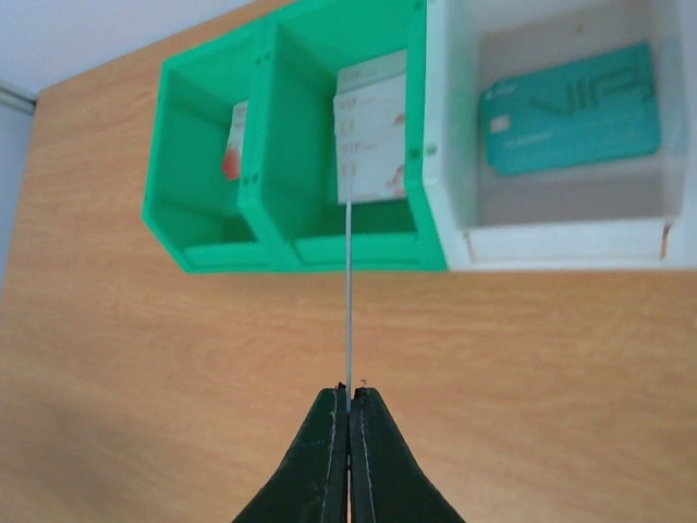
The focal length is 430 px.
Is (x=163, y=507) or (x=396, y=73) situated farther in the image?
(x=163, y=507)

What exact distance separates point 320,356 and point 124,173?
35.8cm

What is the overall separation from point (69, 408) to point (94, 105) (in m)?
0.40

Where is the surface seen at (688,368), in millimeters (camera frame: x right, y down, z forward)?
(175, 56, 216)

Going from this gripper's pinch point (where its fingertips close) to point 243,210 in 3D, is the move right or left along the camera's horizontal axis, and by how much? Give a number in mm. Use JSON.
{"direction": "left", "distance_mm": 69}

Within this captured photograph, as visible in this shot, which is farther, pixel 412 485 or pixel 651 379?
pixel 651 379

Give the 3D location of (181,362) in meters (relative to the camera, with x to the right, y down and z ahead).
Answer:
(-0.159, 0.100, 0.412)

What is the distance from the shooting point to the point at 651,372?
0.733 feet

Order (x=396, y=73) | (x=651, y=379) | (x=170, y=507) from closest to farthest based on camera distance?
(x=651, y=379) → (x=396, y=73) → (x=170, y=507)

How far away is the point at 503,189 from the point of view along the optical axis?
10.77 inches

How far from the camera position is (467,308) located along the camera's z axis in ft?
0.91

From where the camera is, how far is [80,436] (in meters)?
0.48

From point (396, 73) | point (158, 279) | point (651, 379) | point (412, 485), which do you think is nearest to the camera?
point (412, 485)

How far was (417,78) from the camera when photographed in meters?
0.23

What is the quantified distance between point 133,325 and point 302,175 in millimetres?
279

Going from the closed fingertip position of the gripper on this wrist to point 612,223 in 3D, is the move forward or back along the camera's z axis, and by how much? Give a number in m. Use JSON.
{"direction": "forward", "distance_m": 0.108}

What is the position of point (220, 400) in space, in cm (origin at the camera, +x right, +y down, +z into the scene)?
(-11.1, 12.6, 37.8)

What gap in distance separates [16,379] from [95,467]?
22.4 cm

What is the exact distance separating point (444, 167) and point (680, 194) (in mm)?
106

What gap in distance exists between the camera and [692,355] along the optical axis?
0.709 feet

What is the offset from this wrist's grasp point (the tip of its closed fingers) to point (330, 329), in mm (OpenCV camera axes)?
(-12, 21, 235)

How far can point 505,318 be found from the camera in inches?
10.46

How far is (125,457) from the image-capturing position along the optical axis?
434 millimetres

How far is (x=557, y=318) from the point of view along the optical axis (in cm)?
25.1

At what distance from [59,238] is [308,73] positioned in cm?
45.3

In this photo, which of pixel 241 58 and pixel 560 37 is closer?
pixel 560 37

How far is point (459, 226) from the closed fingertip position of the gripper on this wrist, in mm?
162
